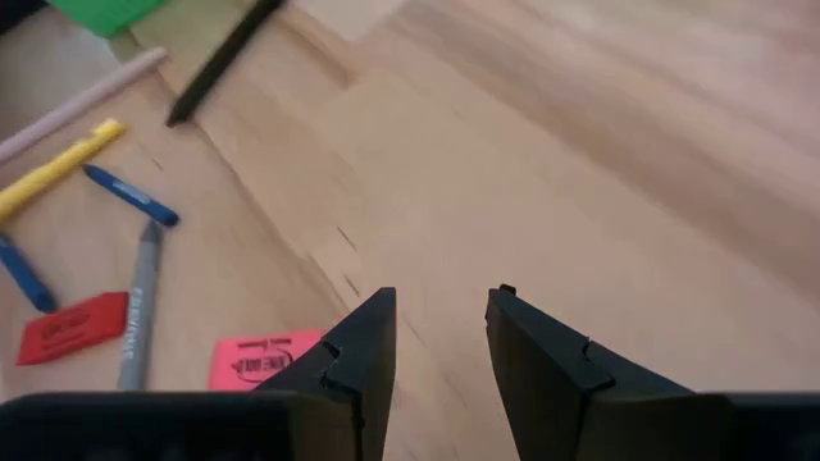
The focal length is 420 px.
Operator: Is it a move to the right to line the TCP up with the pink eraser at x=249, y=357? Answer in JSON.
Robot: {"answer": false}
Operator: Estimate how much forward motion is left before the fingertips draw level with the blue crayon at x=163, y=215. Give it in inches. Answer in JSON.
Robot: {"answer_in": 3.8}
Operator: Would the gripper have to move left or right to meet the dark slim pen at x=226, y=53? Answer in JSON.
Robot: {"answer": "left"}
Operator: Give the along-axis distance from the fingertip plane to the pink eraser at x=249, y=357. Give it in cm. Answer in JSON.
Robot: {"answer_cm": 3.1}
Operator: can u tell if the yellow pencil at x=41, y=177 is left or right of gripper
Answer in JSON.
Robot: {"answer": "left"}
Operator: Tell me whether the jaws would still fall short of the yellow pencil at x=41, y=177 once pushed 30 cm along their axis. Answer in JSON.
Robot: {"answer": false}
